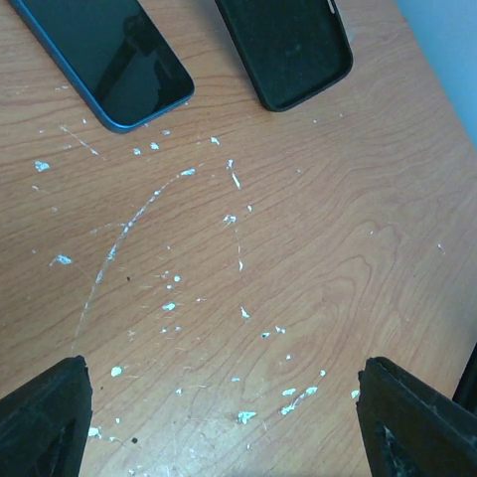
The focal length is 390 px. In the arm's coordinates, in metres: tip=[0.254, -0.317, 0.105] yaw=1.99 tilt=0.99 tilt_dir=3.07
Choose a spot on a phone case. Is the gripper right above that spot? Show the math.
Phone case: pixel (292, 42)
Where the gripper would land: (96, 390)
Error right in the image ~ 0.103 m
Error up in the image ~ 0.241 m
Image right, in the arm's axes = (cos(yaw), sin(yaw)) = (cos(1.99), sin(1.99)) = (-0.407, 0.913)
Image up, in the arm's axes = (-sin(yaw), cos(yaw)) = (-0.913, -0.407)
Move = error right * image right + error up * image up = 0.103 * (-0.407, 0.913) + 0.241 * (-0.913, -0.407) = (-0.262, -0.004) m
Target = tip + move = (0.254, -0.317) + (-0.262, -0.004) = (-0.008, -0.321) m
Length of the move = sqrt((-0.262)**2 + (-0.004)**2) = 0.262 m
Lined up (within 0.02 m)? 0.262 >= 0.02, so no
